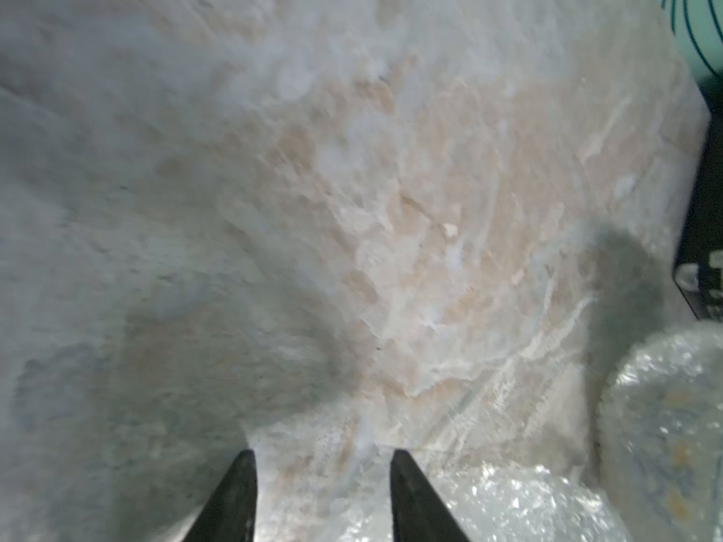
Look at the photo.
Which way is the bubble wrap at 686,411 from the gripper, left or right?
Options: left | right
right
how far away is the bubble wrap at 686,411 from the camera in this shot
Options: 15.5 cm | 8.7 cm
15.5 cm
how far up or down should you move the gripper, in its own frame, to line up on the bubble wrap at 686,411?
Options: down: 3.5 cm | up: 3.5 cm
down: 3.5 cm
